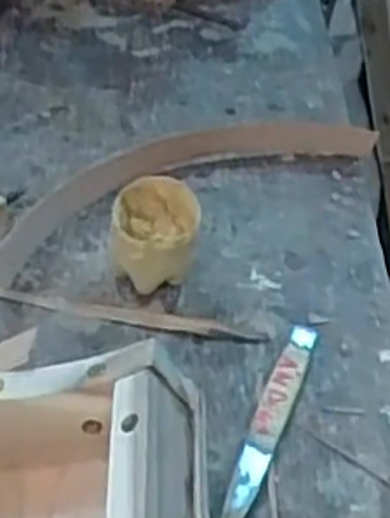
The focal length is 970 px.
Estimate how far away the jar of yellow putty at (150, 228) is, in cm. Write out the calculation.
Edge pixels: (148, 175), (147, 295)
True size ≈ 7.8 cm
Size in pixels = √((148 - 147)² + (295 - 175)²) = 120 px
Distance from the camera = focal length × true size / size in pixels = 970 × 7.8 / 120 = 63.0 cm
